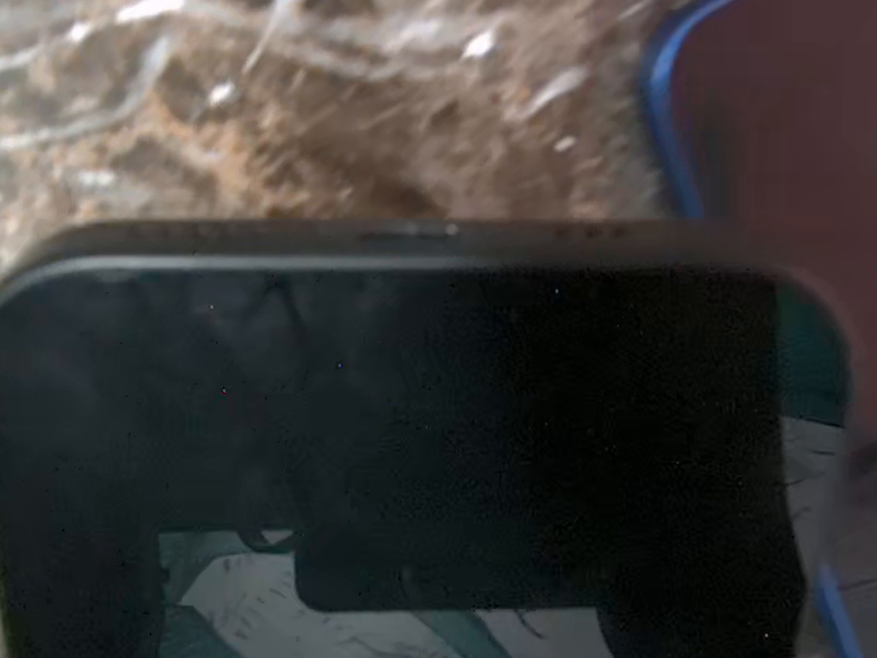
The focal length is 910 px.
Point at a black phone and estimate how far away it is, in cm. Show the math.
Location: (394, 549)
Endpoints: (2, 622), (802, 620)
Apparent size = √((802 - 2)² + (622 - 620)²) = 800 px
Actual size ≈ 6.6 cm
Distance from the camera = focal length × actual size / apparent size = 910 × 6.6 / 800 = 7.5 cm
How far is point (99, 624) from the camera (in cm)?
7.5
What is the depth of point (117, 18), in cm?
12.0
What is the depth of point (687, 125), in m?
0.134
